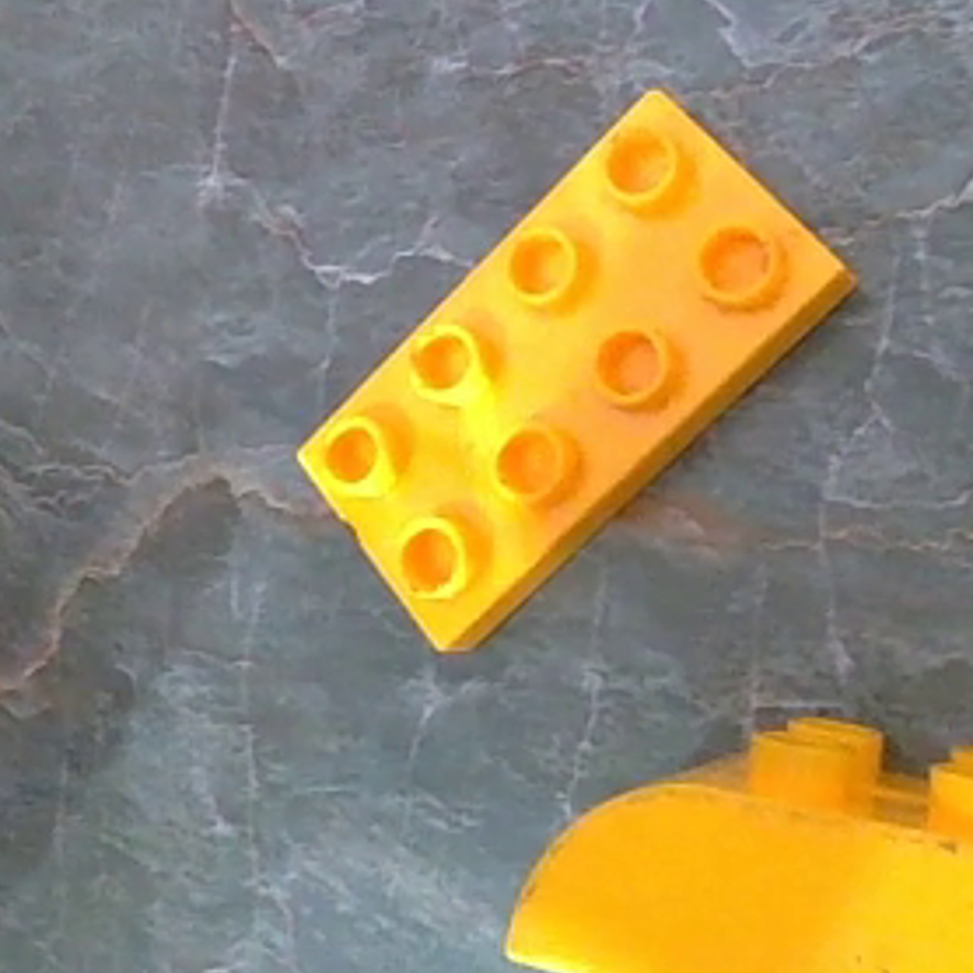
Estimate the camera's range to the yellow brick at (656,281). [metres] Roughly 0.155 metres from the viewpoint.
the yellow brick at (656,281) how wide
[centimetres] Maybe 3.2 centimetres.
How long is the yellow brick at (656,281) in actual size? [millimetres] It's 63 millimetres long.
